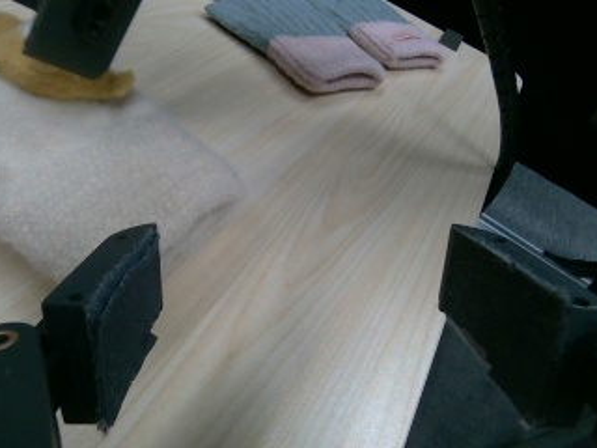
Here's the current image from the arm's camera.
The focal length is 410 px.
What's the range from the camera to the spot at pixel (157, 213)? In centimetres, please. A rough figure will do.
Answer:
14 centimetres
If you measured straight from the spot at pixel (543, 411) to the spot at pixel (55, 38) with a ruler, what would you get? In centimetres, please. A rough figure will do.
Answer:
15 centimetres
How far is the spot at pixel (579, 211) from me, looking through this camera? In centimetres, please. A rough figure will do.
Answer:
155 centimetres
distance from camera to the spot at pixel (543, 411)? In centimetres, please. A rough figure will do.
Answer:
7 centimetres
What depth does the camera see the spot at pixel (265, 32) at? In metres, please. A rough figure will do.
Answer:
0.29 metres
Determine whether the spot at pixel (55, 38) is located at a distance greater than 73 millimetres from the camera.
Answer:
yep
